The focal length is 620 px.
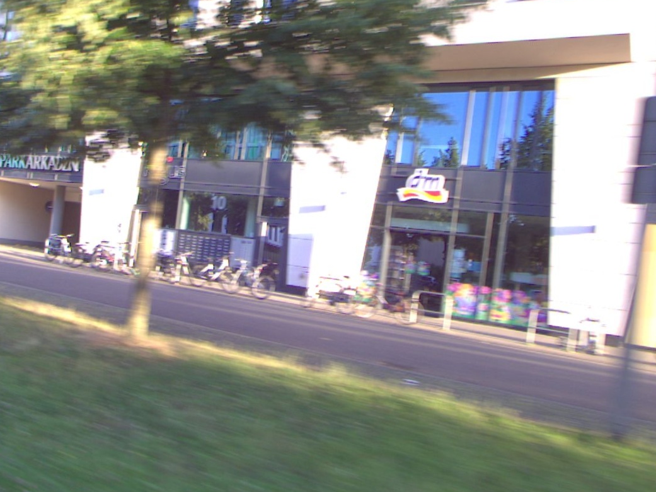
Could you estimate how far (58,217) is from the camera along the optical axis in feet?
95.8

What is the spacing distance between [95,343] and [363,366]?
384 cm

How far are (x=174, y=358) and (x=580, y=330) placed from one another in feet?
43.9

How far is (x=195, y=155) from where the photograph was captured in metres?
9.76

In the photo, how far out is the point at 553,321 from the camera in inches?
692

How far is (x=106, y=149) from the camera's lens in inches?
289

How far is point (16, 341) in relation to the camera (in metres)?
6.77

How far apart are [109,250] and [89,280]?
26.8 feet

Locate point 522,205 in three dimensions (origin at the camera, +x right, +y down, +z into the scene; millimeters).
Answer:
(5475, -1098, 18299)

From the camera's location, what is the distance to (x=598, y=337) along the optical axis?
56.0ft

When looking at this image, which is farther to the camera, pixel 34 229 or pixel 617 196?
pixel 34 229

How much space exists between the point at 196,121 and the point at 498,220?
13.2 m

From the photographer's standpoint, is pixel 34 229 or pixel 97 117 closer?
pixel 97 117

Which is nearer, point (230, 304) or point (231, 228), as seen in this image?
point (230, 304)

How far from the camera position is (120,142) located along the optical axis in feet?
23.6

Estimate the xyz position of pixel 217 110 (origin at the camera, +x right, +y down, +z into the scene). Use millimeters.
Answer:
(-1224, -1424, 6746)

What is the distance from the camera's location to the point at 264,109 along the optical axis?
6.63 metres

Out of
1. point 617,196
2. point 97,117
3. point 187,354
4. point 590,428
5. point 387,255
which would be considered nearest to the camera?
point 97,117

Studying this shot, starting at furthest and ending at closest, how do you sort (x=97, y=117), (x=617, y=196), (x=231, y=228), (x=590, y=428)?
1. (x=231, y=228)
2. (x=617, y=196)
3. (x=590, y=428)
4. (x=97, y=117)

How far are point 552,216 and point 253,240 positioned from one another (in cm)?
991

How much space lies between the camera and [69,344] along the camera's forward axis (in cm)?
681

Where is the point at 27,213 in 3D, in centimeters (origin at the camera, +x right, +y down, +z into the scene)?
(-1635, -171, 3257)

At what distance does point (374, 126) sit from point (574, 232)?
1197 cm
